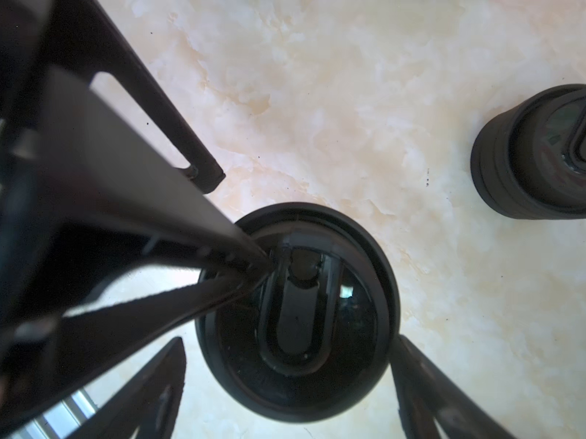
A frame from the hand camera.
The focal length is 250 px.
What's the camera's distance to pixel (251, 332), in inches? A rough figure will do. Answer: It's roughly 4 inches from the lens.
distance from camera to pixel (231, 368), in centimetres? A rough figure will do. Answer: The depth is 10 centimetres.
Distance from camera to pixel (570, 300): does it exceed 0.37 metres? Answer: no
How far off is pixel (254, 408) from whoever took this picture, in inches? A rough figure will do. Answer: About 4 inches from the camera.
